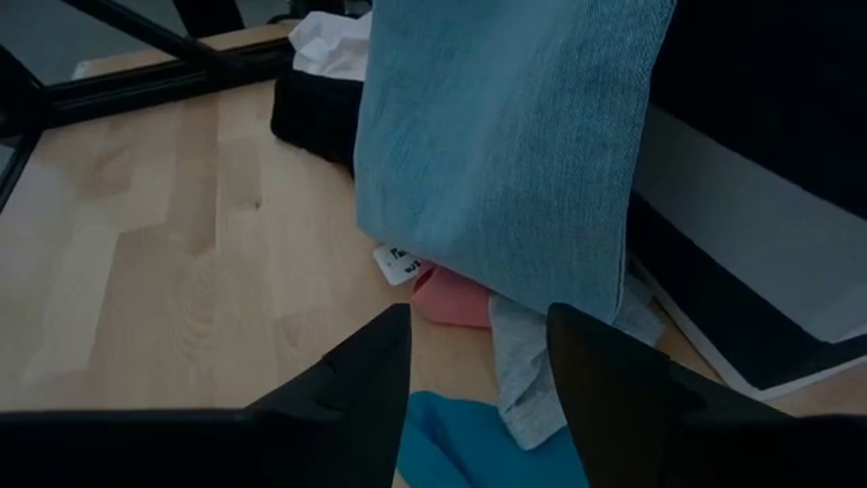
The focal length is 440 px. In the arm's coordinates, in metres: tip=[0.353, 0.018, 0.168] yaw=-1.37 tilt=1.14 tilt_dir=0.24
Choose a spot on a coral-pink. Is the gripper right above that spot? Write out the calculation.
Coral-pink: at (454, 298)
Going straight down, the gripper lands: below the picture
Offset right in the picture ~ -0.012 m
Offset up in the picture ~ 0.124 m
Picture right, in the arm's axes = (cos(yaw), sin(yaw)) = (cos(-1.37), sin(-1.37)) = (0.199, -0.980)
Picture up, in the arm's axes = (-sin(yaw), cos(yaw)) = (0.980, 0.199)
Move = offset right * picture right + offset up * picture up = -0.012 * (0.199, -0.980) + 0.124 * (0.980, 0.199) = (0.119, 0.036) m
New position = tip + move = (0.353, 0.018) + (0.119, 0.036) = (0.472, 0.054) m
Distance to move = sqrt(0.119**2 + 0.036**2) = 0.124 m
Lined up (within 0.02 m)? 0.124 >= 0.02, so no
